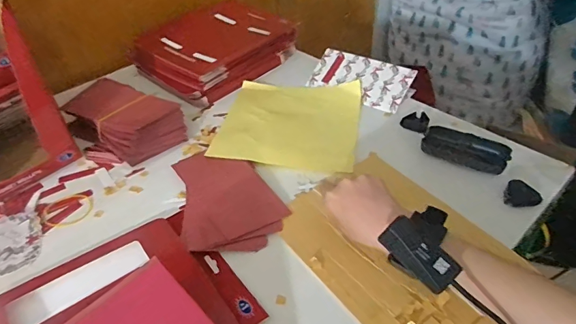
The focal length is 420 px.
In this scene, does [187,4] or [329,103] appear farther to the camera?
[187,4]

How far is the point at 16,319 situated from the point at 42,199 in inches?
7.40

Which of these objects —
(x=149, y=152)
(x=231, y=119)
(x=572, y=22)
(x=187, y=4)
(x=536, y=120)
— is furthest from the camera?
(x=536, y=120)

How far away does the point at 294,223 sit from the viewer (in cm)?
51.8

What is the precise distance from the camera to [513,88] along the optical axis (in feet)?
4.550

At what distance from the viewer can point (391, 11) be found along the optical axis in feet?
4.810

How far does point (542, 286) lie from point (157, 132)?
0.505 meters

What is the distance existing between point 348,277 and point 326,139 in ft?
0.758

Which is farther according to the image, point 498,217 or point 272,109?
point 272,109

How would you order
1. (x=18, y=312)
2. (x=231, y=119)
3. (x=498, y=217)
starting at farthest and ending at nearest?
1. (x=231, y=119)
2. (x=498, y=217)
3. (x=18, y=312)

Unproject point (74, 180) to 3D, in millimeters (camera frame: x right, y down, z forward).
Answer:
(-308, 27, 590)

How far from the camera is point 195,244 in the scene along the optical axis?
0.489 m

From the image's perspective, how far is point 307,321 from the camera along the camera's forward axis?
0.422 m

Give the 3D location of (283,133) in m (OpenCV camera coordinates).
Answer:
(-0.008, -0.043, 0.632)

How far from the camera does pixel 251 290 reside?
45.0 cm

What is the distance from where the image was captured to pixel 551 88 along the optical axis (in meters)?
1.326

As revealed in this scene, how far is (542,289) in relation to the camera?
0.368m

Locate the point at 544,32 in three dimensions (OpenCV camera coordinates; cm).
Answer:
(75.5, -38.1, 126.3)

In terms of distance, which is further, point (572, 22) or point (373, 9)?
point (373, 9)

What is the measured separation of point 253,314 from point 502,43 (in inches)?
48.34

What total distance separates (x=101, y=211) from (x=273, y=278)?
10.10 inches

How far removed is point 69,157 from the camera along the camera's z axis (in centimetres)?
61.6

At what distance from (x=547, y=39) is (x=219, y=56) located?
1.036 m
